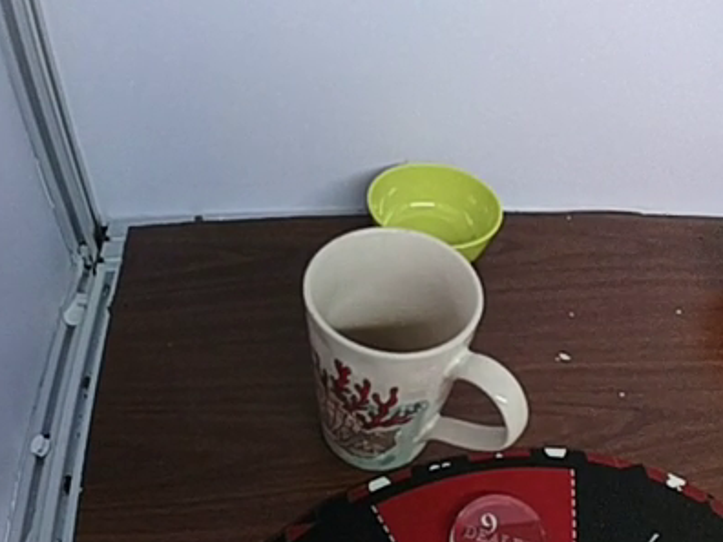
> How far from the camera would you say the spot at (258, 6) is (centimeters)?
44.3cm.
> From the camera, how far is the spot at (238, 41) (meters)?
0.461m.
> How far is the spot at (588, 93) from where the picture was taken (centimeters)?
51.8cm.
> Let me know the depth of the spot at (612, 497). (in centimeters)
37.6cm.
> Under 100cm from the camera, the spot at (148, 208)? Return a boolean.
True
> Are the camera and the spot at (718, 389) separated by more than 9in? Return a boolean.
True
